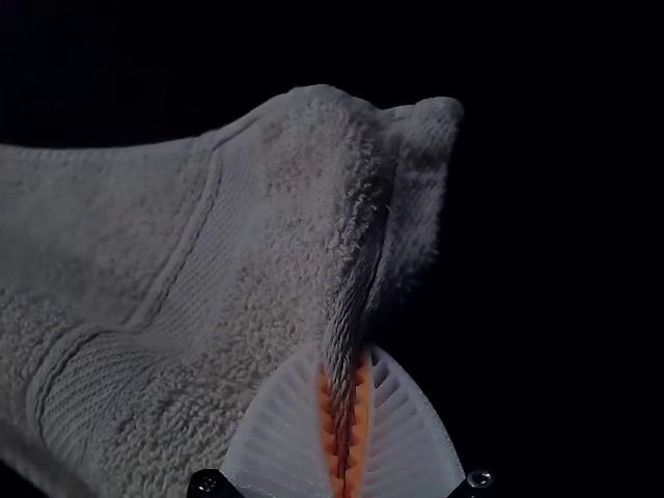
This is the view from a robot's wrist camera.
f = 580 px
From the viewpoint of this photo, the spot at pixel (x=218, y=127) is 9 inches away.
